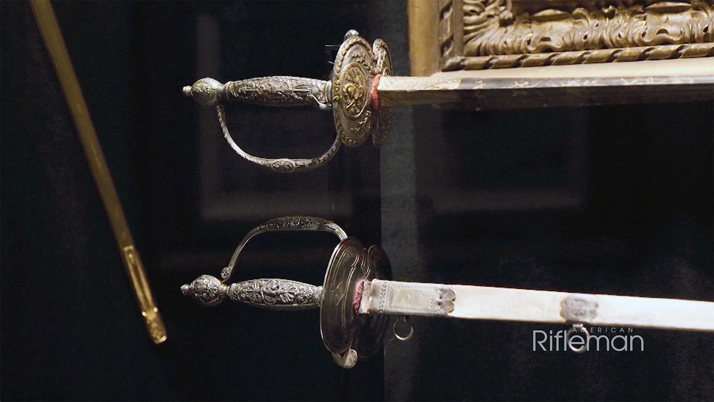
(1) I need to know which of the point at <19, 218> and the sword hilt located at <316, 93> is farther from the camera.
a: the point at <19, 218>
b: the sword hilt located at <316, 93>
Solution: a
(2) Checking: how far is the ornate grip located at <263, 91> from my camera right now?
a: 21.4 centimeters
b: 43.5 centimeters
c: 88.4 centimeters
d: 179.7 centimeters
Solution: c
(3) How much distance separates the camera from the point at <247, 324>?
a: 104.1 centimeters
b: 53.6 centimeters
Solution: a
